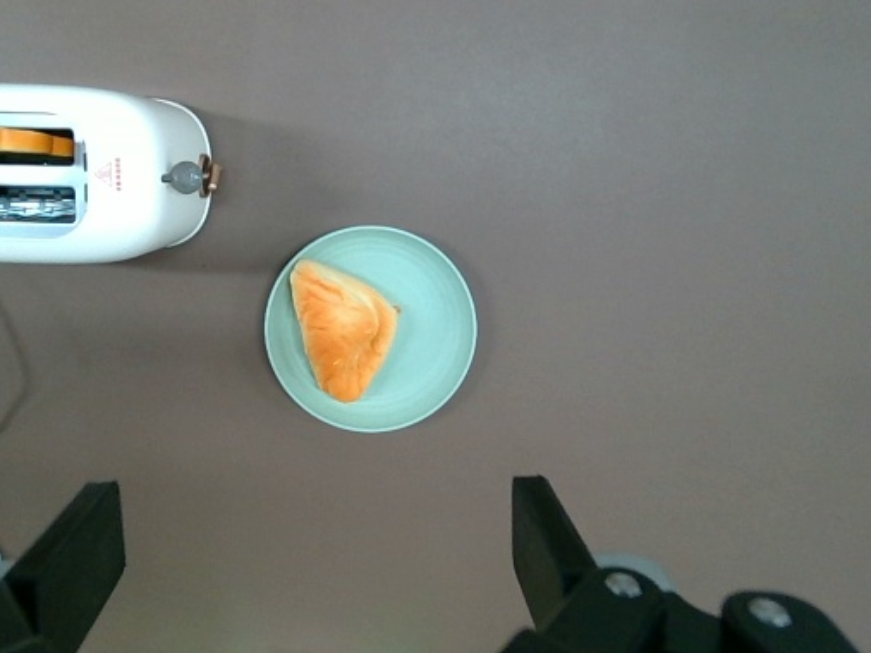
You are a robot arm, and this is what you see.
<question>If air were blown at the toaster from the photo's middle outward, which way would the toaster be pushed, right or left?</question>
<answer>left</answer>
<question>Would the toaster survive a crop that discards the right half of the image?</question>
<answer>yes</answer>
